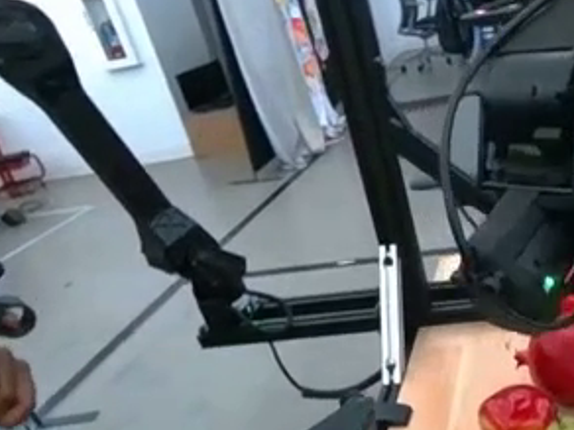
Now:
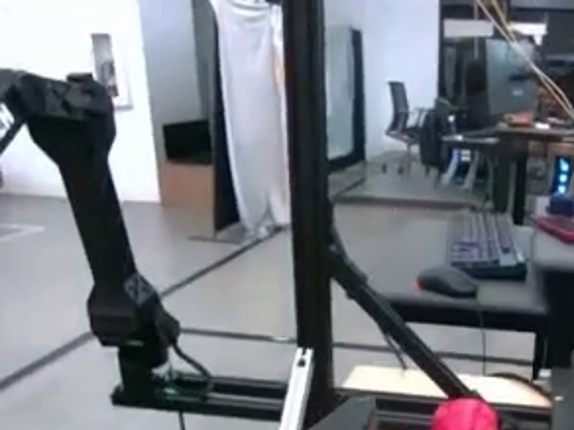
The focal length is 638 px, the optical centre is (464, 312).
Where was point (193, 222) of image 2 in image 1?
[231, 168]
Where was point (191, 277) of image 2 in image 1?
[244, 221]
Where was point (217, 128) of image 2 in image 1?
[229, 63]
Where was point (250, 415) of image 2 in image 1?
[345, 329]
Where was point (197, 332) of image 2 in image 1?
[266, 273]
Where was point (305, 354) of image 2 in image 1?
[389, 251]
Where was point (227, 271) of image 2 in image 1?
[276, 208]
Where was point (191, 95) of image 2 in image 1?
[196, 37]
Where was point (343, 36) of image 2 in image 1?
out of view
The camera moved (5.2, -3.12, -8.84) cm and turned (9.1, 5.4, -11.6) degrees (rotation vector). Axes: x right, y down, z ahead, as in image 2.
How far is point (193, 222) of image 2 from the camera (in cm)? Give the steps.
Same point in image 1: (231, 168)
Lens distortion: small
With the camera's turn undone = (231, 168) rotated by (-9.1, -5.4, 11.6) degrees = (193, 218)
Disparity in y = 218 - 222 = -4 px, too small to triangulate
Depth by eye ~ 509.1 cm
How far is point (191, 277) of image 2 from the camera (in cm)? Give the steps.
Same point in image 1: (244, 221)
Lens distortion: small
With the camera's turn undone = (244, 221) rotated by (-9.1, -5.4, 11.6) degrees = (192, 272)
Disparity in y = 272 - 277 = -5 px, too small to triangulate
Depth by eye ~ 382.3 cm
